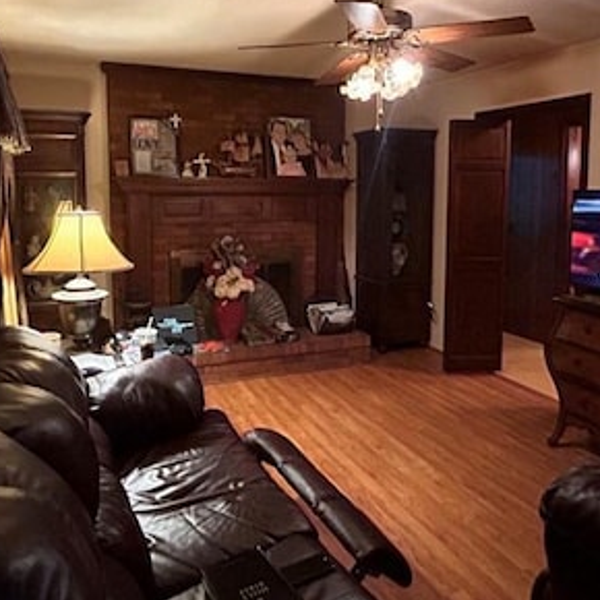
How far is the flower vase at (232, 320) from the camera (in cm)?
430.5
